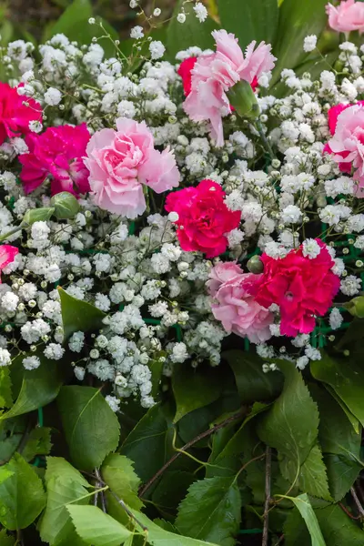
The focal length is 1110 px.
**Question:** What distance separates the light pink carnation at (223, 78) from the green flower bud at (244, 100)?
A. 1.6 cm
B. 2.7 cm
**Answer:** A

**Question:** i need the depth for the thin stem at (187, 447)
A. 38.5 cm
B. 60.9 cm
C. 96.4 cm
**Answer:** B

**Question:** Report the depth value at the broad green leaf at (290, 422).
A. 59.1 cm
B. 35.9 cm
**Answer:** A

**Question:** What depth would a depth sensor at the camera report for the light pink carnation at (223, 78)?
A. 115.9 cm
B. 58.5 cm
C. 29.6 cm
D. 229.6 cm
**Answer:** B

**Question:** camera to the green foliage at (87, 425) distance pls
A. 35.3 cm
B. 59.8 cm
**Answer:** B

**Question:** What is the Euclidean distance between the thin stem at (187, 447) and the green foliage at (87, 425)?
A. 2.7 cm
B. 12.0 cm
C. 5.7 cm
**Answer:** C

